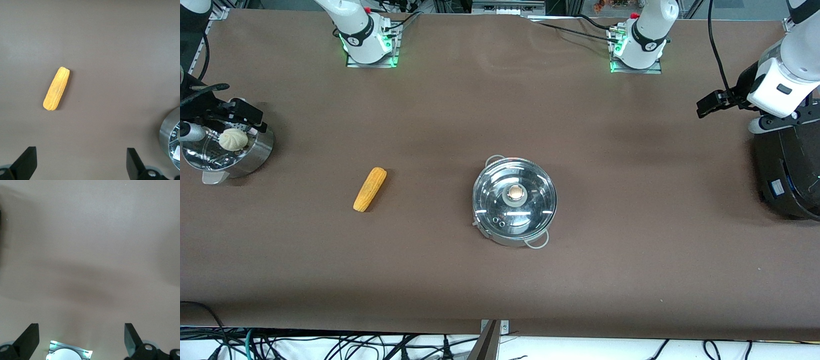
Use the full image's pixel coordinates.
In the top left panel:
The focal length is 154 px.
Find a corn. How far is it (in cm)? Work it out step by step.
Pixel: (56, 93)
Edge pixels: (47, 110), (65, 68)
Size in the image = √((65 - 47)² + (110 - 68)²) = 46 px
Real size ≈ 15.4 cm
Distance = focal length · real size / size in the image = 154 · 15.4 / 46 = 51.6 cm
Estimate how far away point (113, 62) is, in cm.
53.1
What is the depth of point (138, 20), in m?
0.510
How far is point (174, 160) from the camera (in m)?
0.567
